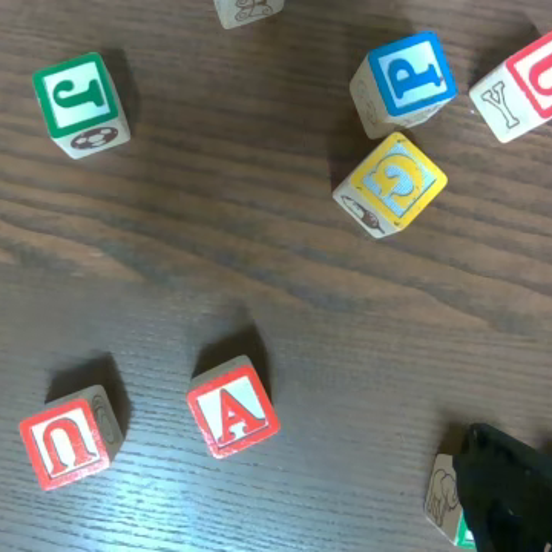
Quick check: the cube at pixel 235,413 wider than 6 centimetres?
no
